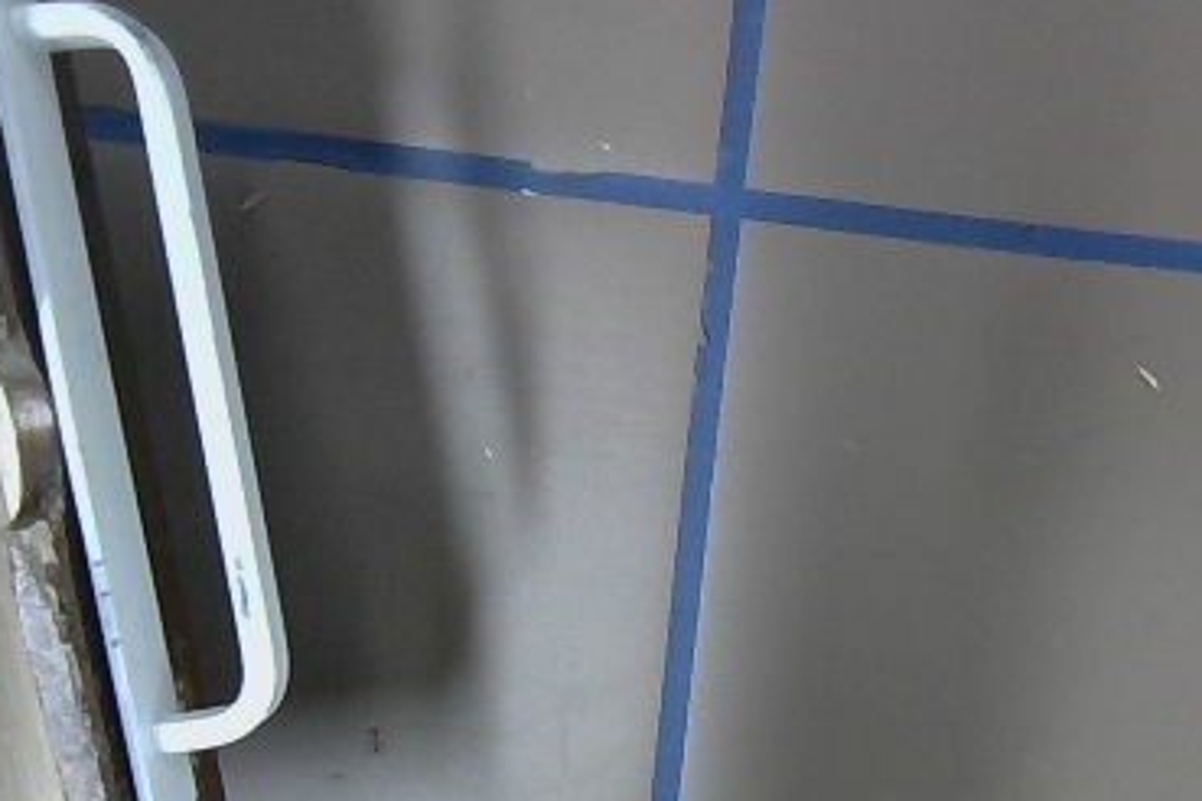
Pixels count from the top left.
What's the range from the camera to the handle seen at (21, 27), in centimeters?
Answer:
It's roughly 32.5 cm from the lens.
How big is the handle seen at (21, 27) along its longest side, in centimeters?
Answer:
Best guess, 16.6 cm.
